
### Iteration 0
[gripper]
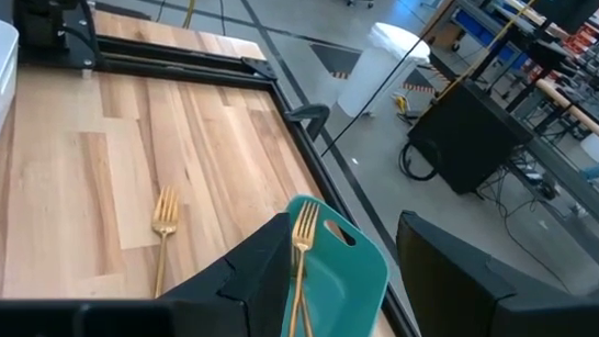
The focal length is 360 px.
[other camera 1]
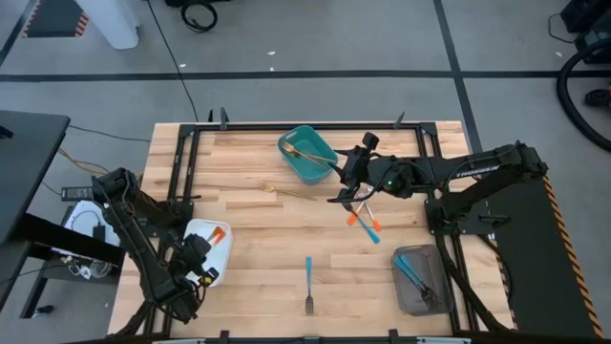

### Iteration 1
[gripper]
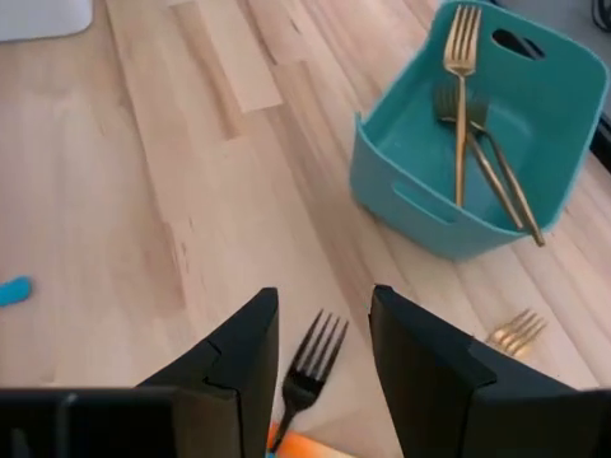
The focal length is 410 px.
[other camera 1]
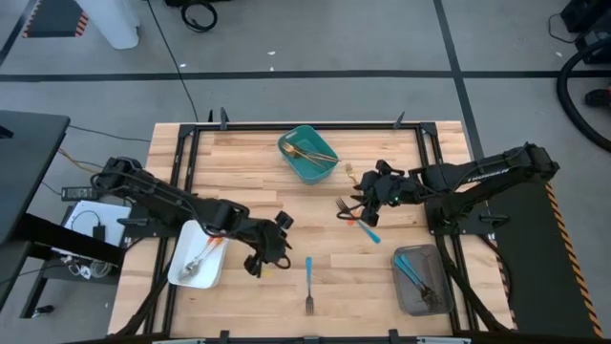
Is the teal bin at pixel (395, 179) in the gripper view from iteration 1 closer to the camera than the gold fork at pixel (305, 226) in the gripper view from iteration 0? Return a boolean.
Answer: true
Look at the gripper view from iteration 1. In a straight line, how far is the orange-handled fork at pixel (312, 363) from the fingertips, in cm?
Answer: 18.8
